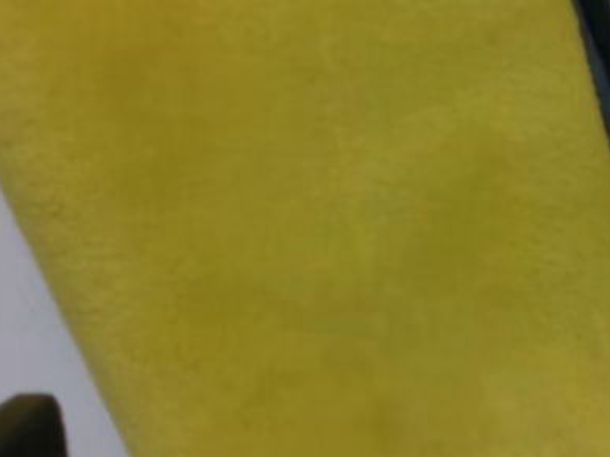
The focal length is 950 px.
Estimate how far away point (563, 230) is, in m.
0.211
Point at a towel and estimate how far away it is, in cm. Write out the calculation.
Pixel: (272, 78)
Edges: (44, 271), (596, 110)
Span in the image = √((596 - 44)² + (271 - 110)²) = 575 px
True span ≈ 12.3 cm
Depth = focal length · true span / span in the image = 950 · 12.3 / 575 = 20.3 cm
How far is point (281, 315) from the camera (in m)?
0.198
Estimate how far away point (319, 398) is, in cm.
20.0
